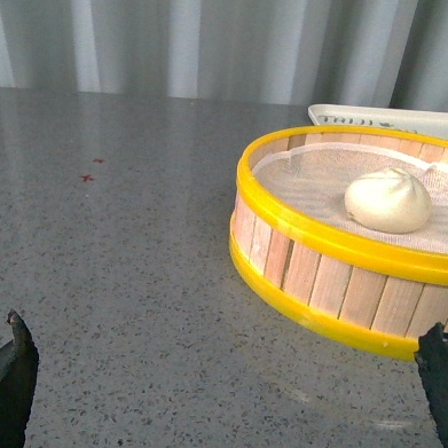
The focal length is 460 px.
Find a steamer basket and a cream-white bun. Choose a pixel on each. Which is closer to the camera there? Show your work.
Steamer basket: at (368, 292), depth ~ 24.2 cm
Cream-white bun: at (387, 199), depth ~ 30.8 cm
Depths: 24.2 < 30.8
Closer: steamer basket
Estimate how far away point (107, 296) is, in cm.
28.9
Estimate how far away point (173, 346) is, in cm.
25.4
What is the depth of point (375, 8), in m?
0.644
